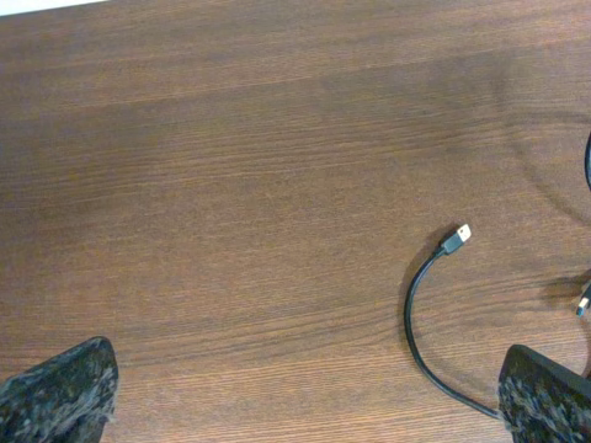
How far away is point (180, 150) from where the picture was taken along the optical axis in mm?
418

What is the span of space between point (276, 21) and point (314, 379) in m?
0.381

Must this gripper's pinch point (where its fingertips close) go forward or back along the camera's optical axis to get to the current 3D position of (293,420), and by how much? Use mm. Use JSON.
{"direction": "forward", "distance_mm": 236}

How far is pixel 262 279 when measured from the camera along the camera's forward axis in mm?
368

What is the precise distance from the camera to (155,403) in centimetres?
34.7

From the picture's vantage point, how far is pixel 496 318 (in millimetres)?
336

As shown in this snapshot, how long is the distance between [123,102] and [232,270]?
0.744ft

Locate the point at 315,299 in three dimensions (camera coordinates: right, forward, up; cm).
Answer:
(1.9, 35.7, -7.0)

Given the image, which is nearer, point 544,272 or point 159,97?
point 544,272

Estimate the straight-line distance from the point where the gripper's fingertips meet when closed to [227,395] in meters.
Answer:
0.280

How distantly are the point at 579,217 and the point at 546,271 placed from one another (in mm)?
63

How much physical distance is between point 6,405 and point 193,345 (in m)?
0.308

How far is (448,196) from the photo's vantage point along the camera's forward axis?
1.220ft

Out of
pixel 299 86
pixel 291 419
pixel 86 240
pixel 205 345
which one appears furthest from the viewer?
pixel 299 86

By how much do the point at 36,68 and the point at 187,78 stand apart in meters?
0.182

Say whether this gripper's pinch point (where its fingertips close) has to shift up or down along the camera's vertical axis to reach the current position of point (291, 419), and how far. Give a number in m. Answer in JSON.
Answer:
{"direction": "down", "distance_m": 0.130}

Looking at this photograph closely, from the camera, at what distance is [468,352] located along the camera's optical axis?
1.084 ft

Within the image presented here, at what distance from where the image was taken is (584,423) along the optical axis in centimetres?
6.7

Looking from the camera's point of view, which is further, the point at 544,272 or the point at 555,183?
the point at 555,183

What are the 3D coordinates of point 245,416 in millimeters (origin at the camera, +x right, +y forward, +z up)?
(-41, 336, -164)

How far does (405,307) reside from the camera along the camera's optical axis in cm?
34.4

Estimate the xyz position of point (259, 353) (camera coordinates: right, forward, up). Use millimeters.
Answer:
(-31, 349, -115)

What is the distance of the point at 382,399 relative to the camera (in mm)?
328

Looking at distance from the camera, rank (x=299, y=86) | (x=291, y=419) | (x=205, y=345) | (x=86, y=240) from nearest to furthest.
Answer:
(x=291, y=419) → (x=205, y=345) → (x=86, y=240) → (x=299, y=86)

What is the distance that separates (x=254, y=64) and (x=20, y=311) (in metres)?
0.338

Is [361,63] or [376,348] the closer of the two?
[376,348]

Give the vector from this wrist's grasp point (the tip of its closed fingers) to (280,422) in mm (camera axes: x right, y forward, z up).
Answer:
(-17, 236, -133)
